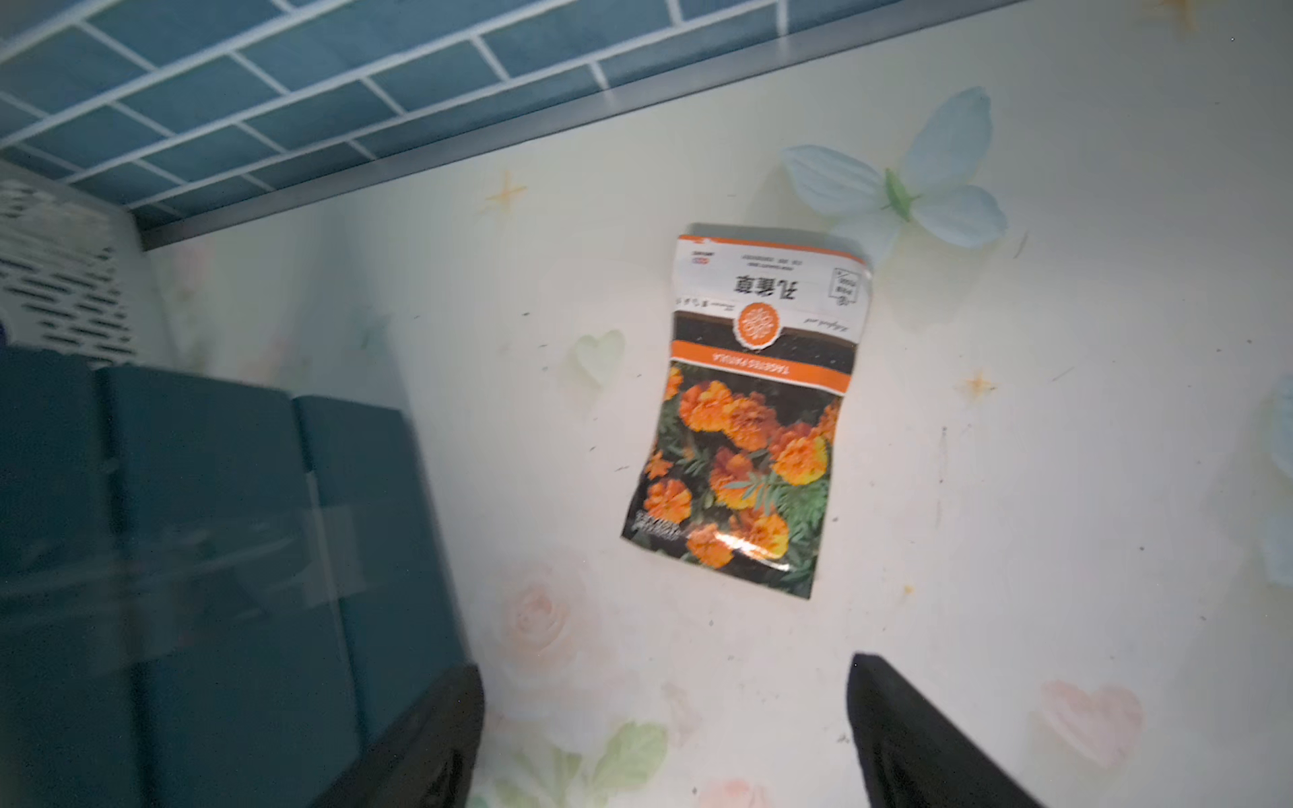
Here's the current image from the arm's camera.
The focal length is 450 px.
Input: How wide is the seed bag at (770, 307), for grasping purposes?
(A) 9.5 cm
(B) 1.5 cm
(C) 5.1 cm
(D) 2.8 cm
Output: (A) 9.5 cm
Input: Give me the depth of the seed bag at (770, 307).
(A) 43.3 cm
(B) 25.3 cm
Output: (B) 25.3 cm
